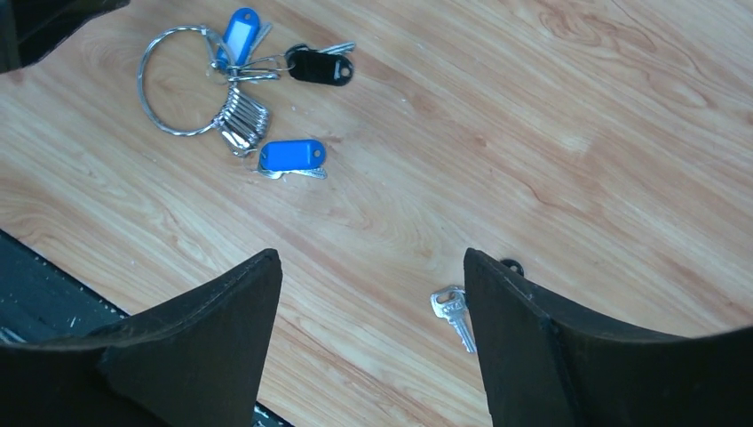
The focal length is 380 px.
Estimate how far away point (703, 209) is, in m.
0.26
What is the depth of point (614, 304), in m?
0.27
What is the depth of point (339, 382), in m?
0.29
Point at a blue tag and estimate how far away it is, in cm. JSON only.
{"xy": [241, 31], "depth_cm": 28.3}
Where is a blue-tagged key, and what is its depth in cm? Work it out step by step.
Pixel: (299, 155)
Endpoints: (260, 157), (325, 153)
Apparent span = sqrt((325 - 260)**2 + (157 - 153)**2) = 65 px
True span ~ 4.9 cm
Distance from the camera = focal length * true span / apparent span = 380 * 4.9 / 65 = 28.6 cm
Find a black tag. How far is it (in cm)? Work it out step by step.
Pixel: (322, 68)
Endpoints: (287, 59), (352, 75)
Apparent span = sqrt((352 - 287)**2 + (75 - 59)**2) = 67 px
True span ~ 5.0 cm
Distance from the camera = focal length * true span / apparent span = 380 * 5.0 / 67 = 28.4 cm
